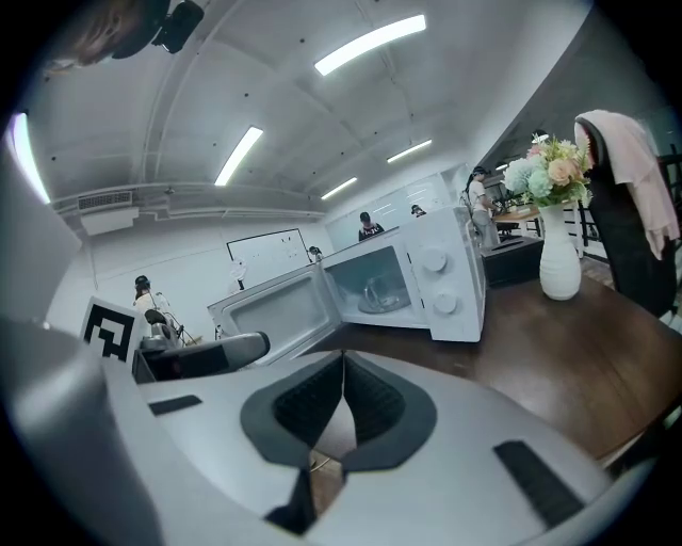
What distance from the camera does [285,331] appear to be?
0.459 m

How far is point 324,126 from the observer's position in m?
2.844

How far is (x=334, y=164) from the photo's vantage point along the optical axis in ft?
14.741

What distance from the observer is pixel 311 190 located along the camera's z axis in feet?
16.879

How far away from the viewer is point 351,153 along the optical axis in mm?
4158

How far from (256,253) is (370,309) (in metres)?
2.120

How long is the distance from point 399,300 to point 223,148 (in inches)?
152.29

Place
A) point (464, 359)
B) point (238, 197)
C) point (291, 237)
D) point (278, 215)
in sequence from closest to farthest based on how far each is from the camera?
point (464, 359), point (291, 237), point (238, 197), point (278, 215)

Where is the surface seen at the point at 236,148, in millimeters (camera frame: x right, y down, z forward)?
(-1430, -1651, 1580)

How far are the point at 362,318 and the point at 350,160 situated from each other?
17.144ft

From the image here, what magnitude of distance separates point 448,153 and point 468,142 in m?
0.683

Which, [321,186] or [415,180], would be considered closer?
[415,180]

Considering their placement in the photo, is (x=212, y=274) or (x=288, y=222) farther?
(x=288, y=222)

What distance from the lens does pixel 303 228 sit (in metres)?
5.095

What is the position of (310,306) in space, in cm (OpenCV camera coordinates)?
(-11.1, 11.1, 52.3)

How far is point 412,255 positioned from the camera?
0.278 meters

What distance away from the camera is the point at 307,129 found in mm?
2773

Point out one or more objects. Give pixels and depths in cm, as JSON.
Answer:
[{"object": "cup", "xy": [373, 292], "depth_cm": 46.9}]
